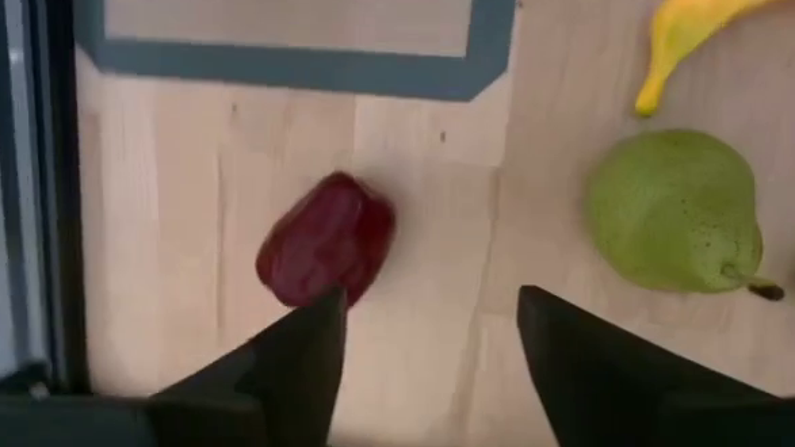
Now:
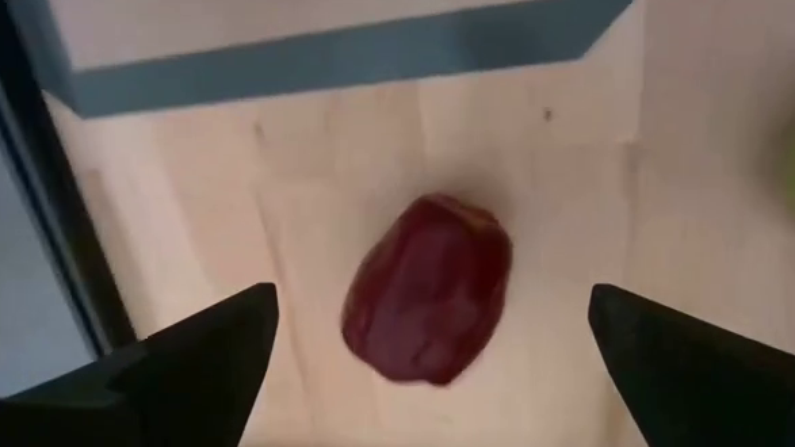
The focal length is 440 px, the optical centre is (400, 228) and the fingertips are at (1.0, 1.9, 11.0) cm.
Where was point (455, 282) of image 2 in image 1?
[346, 229]
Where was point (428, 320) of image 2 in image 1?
[319, 252]
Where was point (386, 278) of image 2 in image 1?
[296, 221]
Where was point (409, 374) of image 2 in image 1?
[296, 297]
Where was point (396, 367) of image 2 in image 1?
[287, 289]
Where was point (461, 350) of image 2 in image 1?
[342, 285]
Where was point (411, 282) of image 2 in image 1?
[313, 225]
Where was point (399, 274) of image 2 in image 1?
[306, 219]
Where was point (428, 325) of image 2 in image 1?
[319, 256]
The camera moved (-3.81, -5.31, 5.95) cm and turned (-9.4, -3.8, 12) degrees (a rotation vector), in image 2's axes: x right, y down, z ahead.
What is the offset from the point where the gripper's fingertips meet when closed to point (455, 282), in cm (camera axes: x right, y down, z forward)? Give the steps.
Same point in image 1: (346, 229)
Lens distortion: small
Without the rotation = (346, 229) rotated by (9.4, 3.8, -12) degrees = (369, 165)
Parallax in y = 165 - 282 = -117 px
Pixels from centre = 165 - 228 = -63 px
Depth = (focal length × move down - pixels from centre × move ahead) / parallax = (440 × (-5.31) - (-63) × 5.95) / (-117) = (-2336.4 - (-374.85)) / (-117) = -1961.55 / (-117) = 16.8 cm
Right of the camera = (x - centre x) × depth / focal length = (455 - 400) × 16.8 / 440 = 2.1 cm
Down from the camera = (y - centre y) × depth / focal length = (282 - 228) × 16.8 / 440 = 2.1 cm
Offset = (right, down, depth) - fingertips = (2.1, 2.1, 16.8) - (1.0, 1.9, 11.0) = (1.1, 0.2, 5.8) cm
Would closing now pinch that exact spot? no
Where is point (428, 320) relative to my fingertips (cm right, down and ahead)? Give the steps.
Same point in image 1: (319, 252)
Lens distortion: small
Without the rotation = (319, 252) rotated by (9.4, 3.8, -12) degrees = (348, 193)
Parallax in y = 193 - 320 = -127 px
Pixels from centre = 193 - 228 = -35 px
Depth = (focal length × move down - pixels from centre × move ahead) / parallax = (440 × (-5.31) - (-35) × 5.95) / (-127) = (-2336.4 - (-208.25)) / (-127) = -2128.15 / (-127) = 16.8 cm
Right of the camera = (x - centre x) × depth / focal length = (428 - 400) × 16.8 / 440 = 1.1 cm
Down from the camera = (y - centre y) × depth / focal length = (320 - 228) × 16.8 / 440 = 3.5 cm
Offset = (right, down, depth) - fingertips = (1.1, 3.5, 16.8) - (1.0, 1.9, 11.0) = (0.1, 1.6, 5.8) cm
Would closing now pinch that exact spot? no
